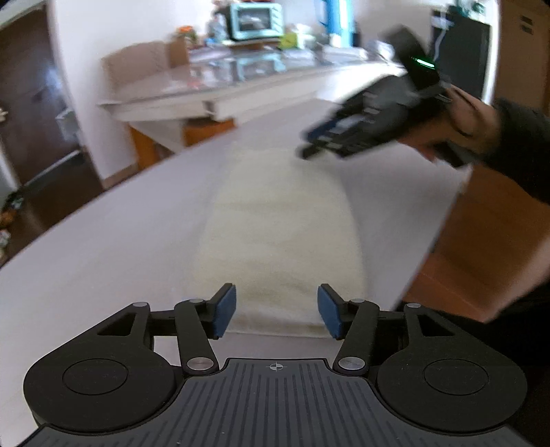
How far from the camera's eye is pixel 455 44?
0.681 metres

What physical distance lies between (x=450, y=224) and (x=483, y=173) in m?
0.788

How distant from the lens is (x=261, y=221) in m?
0.255

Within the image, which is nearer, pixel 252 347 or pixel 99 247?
pixel 252 347

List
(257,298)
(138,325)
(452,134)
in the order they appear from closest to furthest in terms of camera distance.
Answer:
(138,325) < (257,298) < (452,134)

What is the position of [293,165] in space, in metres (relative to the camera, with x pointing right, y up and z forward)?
(0.024, 0.080, 0.329)

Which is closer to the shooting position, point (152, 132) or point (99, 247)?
point (99, 247)

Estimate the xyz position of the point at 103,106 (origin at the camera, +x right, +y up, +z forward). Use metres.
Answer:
(-0.462, 0.327, 0.520)

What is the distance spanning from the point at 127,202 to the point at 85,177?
7.342 ft

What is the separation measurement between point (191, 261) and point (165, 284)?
33mm

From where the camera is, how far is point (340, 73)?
57.9 cm

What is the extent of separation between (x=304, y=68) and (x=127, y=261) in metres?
0.517

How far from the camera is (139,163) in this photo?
3.257 ft

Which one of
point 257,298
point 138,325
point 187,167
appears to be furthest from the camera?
point 187,167

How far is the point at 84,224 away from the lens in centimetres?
28.6

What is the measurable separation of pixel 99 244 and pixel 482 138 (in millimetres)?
449

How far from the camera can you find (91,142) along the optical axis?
1.397m

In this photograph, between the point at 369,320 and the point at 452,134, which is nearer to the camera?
the point at 369,320

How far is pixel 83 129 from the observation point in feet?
4.273

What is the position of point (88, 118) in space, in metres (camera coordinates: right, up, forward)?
(-1.267, 0.740, 1.286)

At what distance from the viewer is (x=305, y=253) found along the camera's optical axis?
0.718ft

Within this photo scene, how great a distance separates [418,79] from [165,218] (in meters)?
0.305

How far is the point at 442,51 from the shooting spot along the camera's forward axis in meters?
0.748
